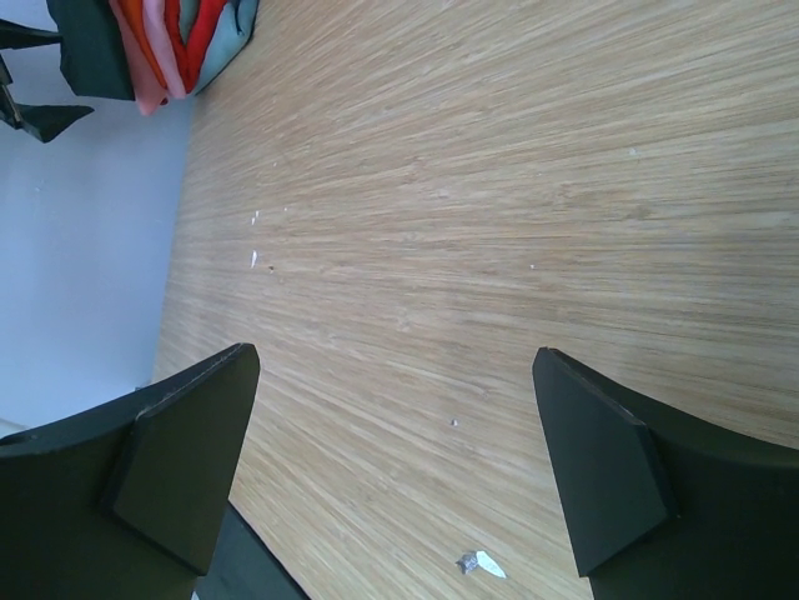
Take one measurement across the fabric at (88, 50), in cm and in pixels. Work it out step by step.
True size ≈ 6.8 cm
Endpoints: (62, 56), (121, 43)
Size in pixels = √((121 − 62)² + (56 − 43)²) = 60 px
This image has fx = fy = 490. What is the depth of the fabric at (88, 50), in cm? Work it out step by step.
Depth = focal length × true size ÷ size in pixels = 490 × 6.8 ÷ 60 = 55.5 cm
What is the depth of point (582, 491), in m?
0.11
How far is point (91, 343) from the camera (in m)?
0.74
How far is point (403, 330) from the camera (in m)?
0.27
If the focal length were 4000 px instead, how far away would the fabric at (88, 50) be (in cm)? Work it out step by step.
Depth = focal length × true size ÷ size in pixels = 4000 × 6.8 ÷ 60 = 453.3 cm
